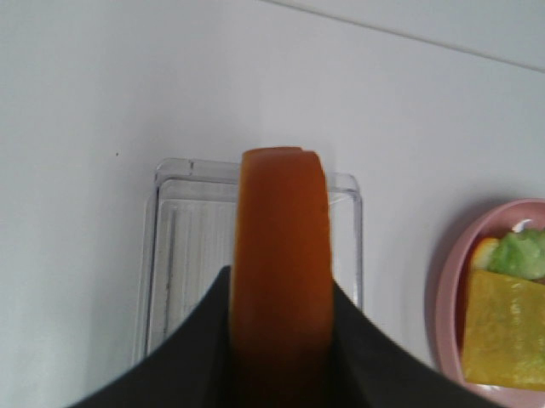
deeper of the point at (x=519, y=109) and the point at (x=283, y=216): The point at (x=519, y=109)
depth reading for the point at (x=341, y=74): 34.9 centimeters
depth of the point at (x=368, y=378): 6.6 centimeters
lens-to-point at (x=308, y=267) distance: 8.2 centimeters
